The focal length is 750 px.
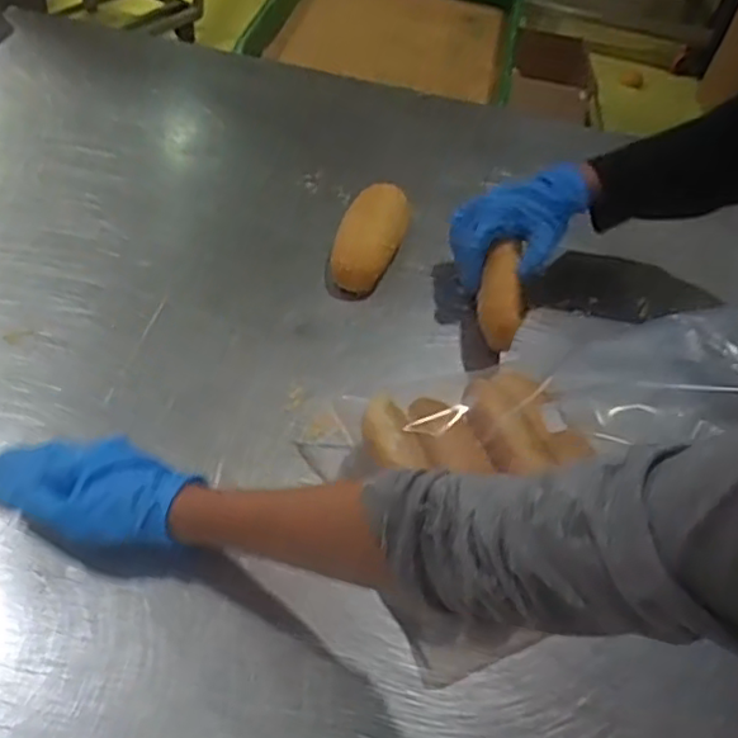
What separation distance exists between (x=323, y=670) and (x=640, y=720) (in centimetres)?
20.7

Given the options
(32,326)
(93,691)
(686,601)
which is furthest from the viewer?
(32,326)

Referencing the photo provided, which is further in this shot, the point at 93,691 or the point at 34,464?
the point at 34,464

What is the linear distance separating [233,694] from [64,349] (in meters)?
0.348

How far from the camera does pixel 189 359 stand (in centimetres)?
66.4

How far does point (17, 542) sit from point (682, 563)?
1.419ft

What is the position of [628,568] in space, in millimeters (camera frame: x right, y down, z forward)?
(98, 76, 290)

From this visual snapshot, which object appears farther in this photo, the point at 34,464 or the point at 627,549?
the point at 34,464

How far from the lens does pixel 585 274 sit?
85.4 cm

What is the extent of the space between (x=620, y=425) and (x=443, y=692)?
0.821 feet

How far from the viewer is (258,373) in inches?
26.23

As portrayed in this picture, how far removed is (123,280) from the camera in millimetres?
727

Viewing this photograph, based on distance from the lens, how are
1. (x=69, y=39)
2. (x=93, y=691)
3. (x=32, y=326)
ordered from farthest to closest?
(x=69, y=39) → (x=32, y=326) → (x=93, y=691)

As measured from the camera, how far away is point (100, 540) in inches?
19.58

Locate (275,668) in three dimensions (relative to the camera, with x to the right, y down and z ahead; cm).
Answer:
(-6.2, 20.0, 47.9)

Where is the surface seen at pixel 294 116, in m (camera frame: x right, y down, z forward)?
(-0.108, -0.357, 1.088)

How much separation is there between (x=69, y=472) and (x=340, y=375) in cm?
26.7

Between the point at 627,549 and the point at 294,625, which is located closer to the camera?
the point at 627,549

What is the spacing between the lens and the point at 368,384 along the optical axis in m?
0.684

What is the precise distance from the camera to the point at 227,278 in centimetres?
76.3

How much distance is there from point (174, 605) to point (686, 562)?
1.127 ft

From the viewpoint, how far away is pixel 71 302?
0.690 meters

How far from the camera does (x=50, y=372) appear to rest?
62.4cm
